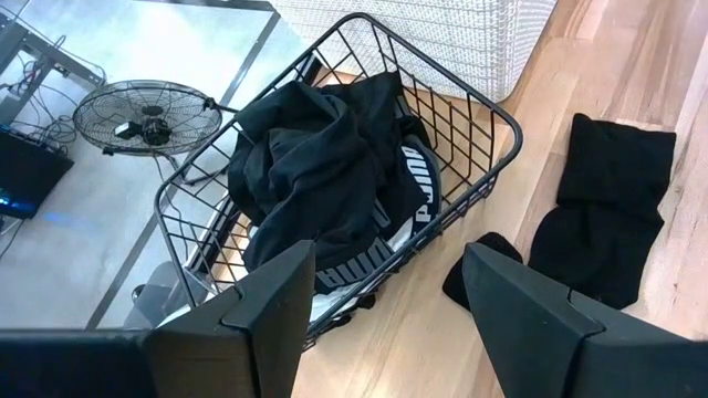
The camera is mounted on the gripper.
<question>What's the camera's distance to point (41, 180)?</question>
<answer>225.2 centimeters</answer>
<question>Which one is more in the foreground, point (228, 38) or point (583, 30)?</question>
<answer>point (583, 30)</answer>
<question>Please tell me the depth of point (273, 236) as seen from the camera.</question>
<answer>26.7 centimeters</answer>
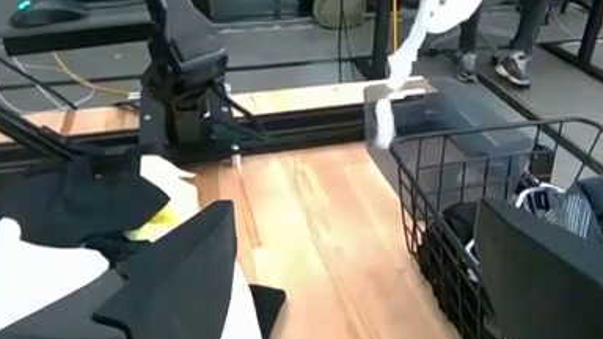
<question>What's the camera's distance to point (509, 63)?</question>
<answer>290.7 centimeters</answer>
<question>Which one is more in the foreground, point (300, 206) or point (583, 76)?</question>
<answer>point (300, 206)</answer>
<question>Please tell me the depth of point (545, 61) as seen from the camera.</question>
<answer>321.9 centimeters</answer>
